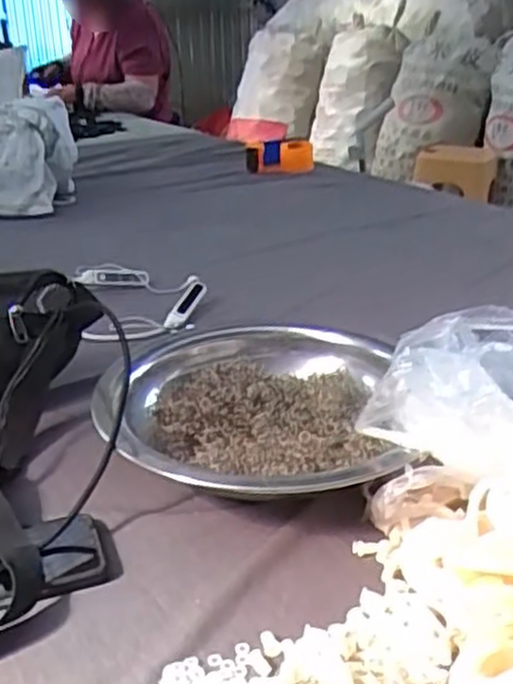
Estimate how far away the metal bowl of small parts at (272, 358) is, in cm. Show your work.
Opposite edges: (90, 407), (388, 366)
True span ≈ 27.1 cm
Span in the image = √((388 − 90)² + (407 − 366)²) = 301 px
Focal length ≈ 760 px
Depth = focal length × true span / span in the image = 760 × 27.1 / 301 = 68.4 cm
